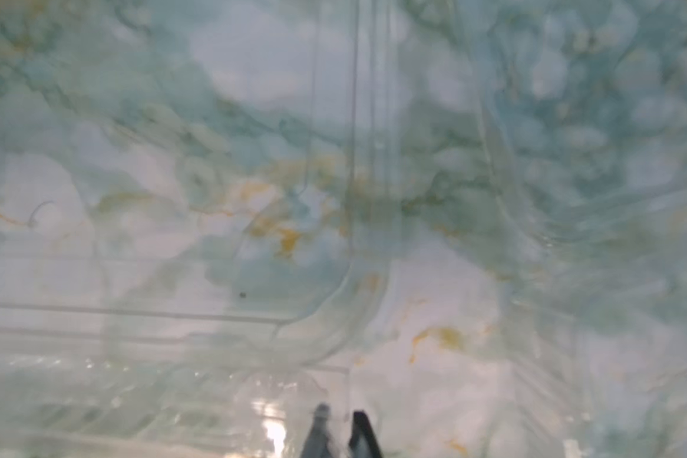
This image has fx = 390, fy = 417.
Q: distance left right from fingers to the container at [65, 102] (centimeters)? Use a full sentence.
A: The off-center distance of the container at [65, 102] from the gripper centerline is 9.6 cm to the left.
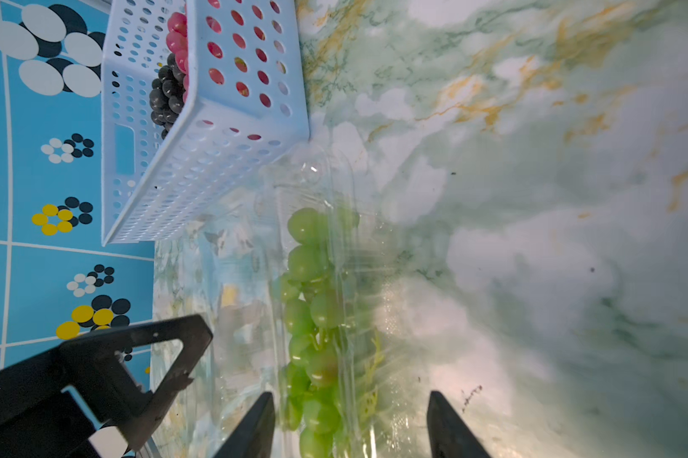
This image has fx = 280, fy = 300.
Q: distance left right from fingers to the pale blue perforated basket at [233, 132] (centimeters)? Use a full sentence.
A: The off-center distance of the pale blue perforated basket at [233, 132] from the gripper centerline is 7.0 cm to the left.
